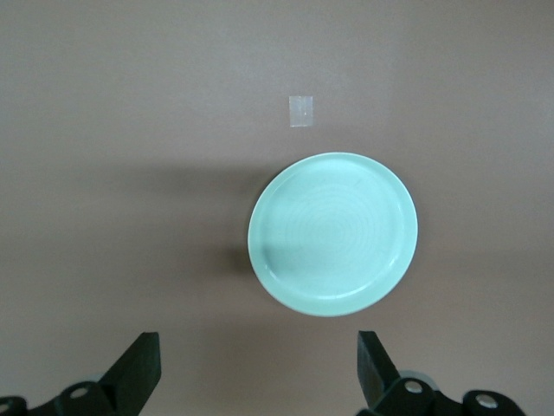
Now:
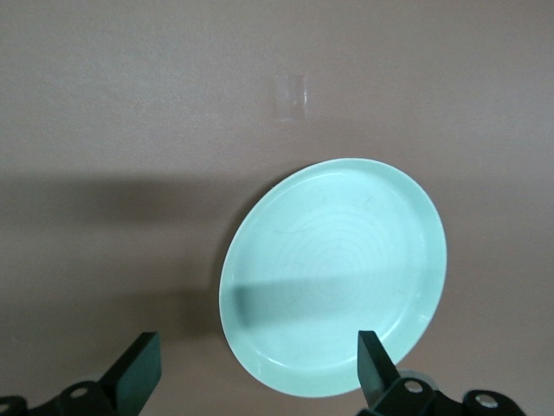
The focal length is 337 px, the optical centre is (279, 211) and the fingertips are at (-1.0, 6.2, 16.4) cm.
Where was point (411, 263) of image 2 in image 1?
[391, 231]
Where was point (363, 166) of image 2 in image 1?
[352, 158]
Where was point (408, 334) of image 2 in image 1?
[388, 282]
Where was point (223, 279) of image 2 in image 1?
[250, 230]
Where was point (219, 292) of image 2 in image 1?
[248, 239]
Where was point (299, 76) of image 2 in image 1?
[309, 96]
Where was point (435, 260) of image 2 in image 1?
[409, 229]
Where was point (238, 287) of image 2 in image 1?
[261, 236]
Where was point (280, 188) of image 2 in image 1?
[291, 170]
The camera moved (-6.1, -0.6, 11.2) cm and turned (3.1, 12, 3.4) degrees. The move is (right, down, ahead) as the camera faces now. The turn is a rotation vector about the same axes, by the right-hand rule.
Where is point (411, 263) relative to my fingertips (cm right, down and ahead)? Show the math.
Match in image 1: (391, 231)
Lens distortion: small
Corrected for the turn = (391, 231) rotated by (-3.1, -12, -3.4) degrees = (318, 244)
Shift in x = 318 − 411 = -93 px
Pixels from centre = 318 − 279 = 39 px
Depth = (focal length × move right − pixels from centre × move ahead) / shift = (337 × (-6.1) − 39 × 11.2) / (-93) = (-2055.7 − 436.8) / (-93) = -2492.5 / (-93) = 26.8 cm
Right of the camera = (x − centre x) × depth / focal length = (411 − 279) × 26.8 / 337 = 10.5 cm
Down from the camera = (y − centre y) × depth / focal length = (263 − 211) × 26.8 / 337 = 4.1 cm
Offset = (right, down, depth) − fingertips = (10.5, 4.1, 26.8) − (-1.0, 6.2, 16.4) = (11.5, -2.1, 10.4) cm
Is that point where the fingertips would close? no
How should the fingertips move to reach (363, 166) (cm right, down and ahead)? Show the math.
Match in image 1: (352, 158)
Lens distortion: small
Corrected for the turn = (352, 158) rotated by (-3.1, -12, -3.4) degrees = (277, 176)
Shift in x = 277 − 363 = -86 px
Pixels from centre = 277 − 279 = -2 px
Depth = (focal length × move right − pixels from centre × move ahead) / shift = (337 × (-6.1) − (-2) × 11.2) / (-86) = (-2055.7 − (-22.4)) / (-86) = -2033.3 / (-86) = 23.6 cm
Right of the camera = (x − centre x) × depth / focal length = (363 − 279) × 23.6 / 337 = 5.9 cm
Down from the camera = (y − centre y) × depth / focal length = (166 − 211) × 23.6 / 337 = -3.2 cm
Offset = (right, down, depth) − fingertips = (5.9, -3.2, 23.6) − (-1.0, 6.2, 16.4) = (6.9, -9.4, 7.2) cm
Is that point where the fingertips would close? no
